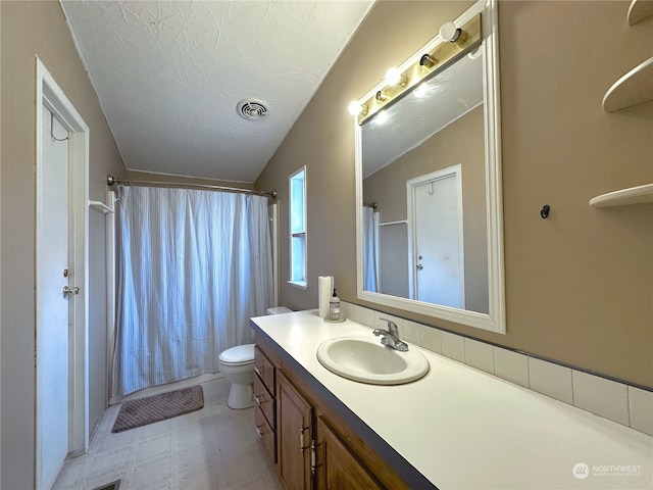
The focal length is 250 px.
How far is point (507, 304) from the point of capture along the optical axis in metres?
0.83

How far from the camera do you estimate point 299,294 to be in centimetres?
231

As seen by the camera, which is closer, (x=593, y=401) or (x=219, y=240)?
(x=593, y=401)

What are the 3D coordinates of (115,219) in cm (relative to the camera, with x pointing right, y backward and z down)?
(-180, -217, -21)

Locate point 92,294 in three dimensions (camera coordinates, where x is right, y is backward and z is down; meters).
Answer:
(-1.56, -1.70, 0.33)

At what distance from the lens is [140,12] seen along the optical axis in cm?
134

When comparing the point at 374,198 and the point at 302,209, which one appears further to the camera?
the point at 302,209

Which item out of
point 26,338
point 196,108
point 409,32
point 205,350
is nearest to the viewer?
point 26,338

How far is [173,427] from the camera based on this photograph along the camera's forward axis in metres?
1.81

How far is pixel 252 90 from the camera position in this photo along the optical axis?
75.0 inches

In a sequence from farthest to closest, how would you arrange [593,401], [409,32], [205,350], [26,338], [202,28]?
1. [205,350]
2. [202,28]
3. [409,32]
4. [26,338]
5. [593,401]

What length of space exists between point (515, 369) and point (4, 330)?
5.35ft

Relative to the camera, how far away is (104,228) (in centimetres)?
203

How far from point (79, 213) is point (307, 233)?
4.80 ft

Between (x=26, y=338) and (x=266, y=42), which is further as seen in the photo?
(x=266, y=42)

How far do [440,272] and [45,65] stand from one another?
1927mm

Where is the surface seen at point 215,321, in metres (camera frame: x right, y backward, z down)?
(-1.09, -2.49, 0.75)

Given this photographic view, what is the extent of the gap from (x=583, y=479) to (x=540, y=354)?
0.34 metres

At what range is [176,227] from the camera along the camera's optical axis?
93.4 inches

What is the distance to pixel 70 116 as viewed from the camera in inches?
54.4

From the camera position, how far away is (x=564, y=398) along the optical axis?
0.70 meters

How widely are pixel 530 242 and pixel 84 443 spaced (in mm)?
2551

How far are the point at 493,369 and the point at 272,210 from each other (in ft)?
7.91
